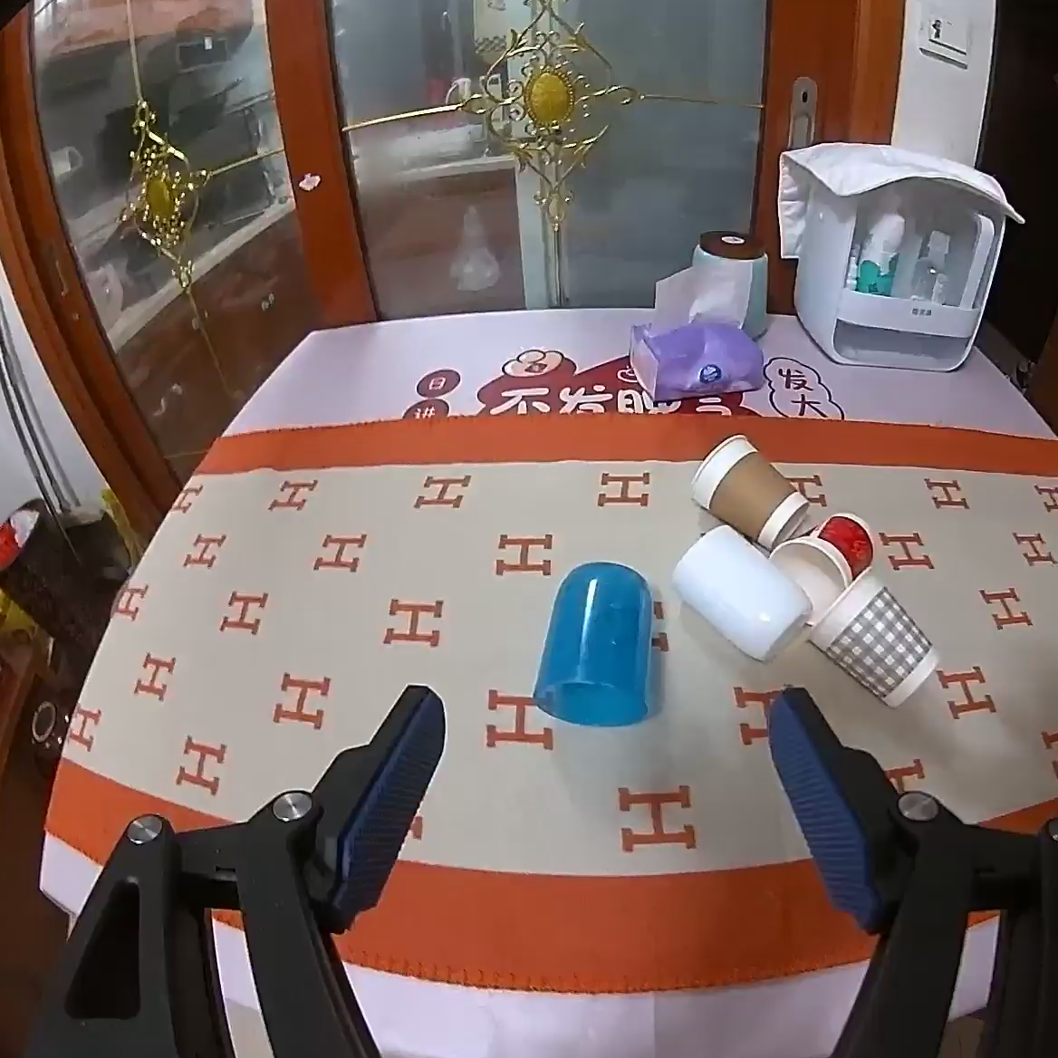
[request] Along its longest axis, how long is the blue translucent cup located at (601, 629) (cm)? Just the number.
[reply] 11.5
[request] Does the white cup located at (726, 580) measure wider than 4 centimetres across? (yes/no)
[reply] yes
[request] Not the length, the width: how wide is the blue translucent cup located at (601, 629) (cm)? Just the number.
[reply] 7.1
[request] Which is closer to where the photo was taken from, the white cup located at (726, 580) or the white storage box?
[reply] white cup
